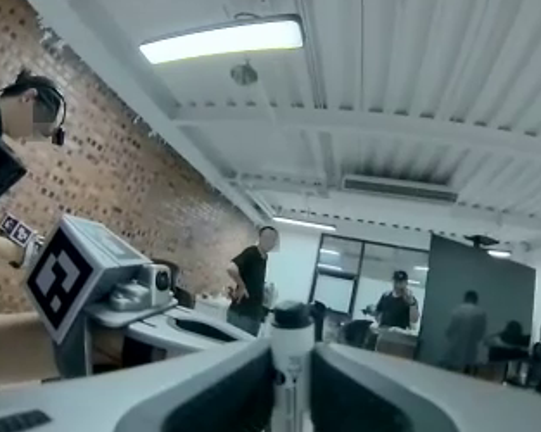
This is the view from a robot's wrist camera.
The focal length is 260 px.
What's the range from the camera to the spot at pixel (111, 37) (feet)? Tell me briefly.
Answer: The spot at pixel (111, 37) sits 6.1 ft from the camera.
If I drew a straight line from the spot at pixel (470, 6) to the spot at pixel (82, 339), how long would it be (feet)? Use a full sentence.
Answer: In the real scene, the spot at pixel (470, 6) and the spot at pixel (82, 339) are separated by 6.7 ft, point to point.
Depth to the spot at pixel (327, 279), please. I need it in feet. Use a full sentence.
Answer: From the look of it, the spot at pixel (327, 279) is 14.1 ft from the camera.
